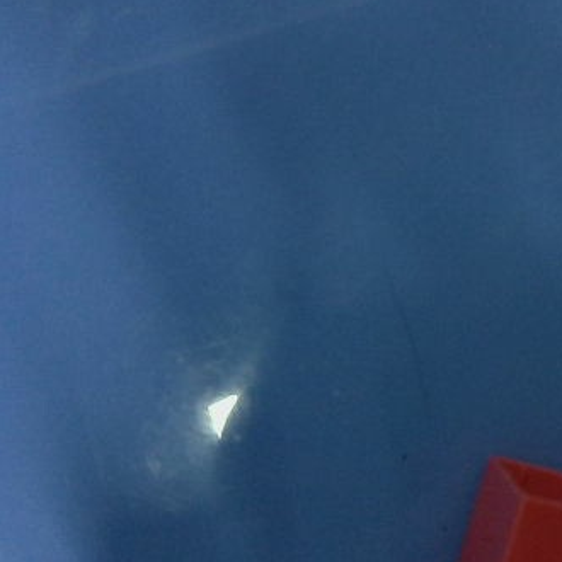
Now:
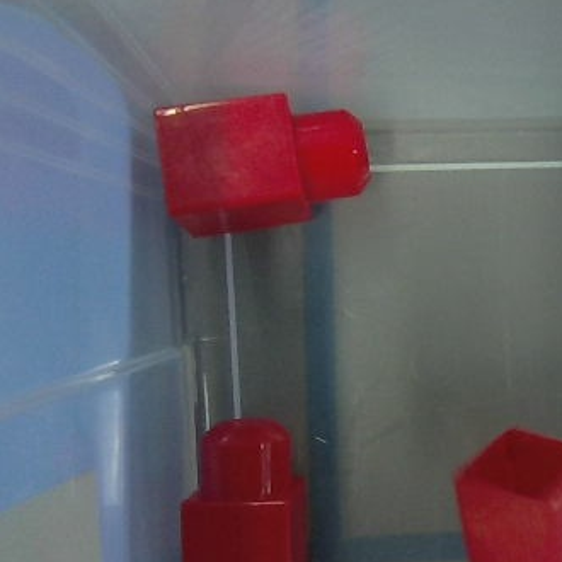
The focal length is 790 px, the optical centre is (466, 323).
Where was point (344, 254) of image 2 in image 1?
out of view
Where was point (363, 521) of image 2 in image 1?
out of view
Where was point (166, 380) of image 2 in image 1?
out of view
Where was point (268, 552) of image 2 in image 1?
out of view
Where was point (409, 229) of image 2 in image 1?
out of view
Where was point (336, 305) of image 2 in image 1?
out of view
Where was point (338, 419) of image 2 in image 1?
out of view
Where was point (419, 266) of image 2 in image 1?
out of view
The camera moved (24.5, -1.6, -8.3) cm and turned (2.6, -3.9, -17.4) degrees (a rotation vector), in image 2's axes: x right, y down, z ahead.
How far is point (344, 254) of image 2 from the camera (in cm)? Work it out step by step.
In image 1: out of view, so can't triangulate
Depth: about 25.7 cm
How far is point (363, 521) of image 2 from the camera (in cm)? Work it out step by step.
In image 1: out of view, so can't triangulate
Depth: about 26.1 cm
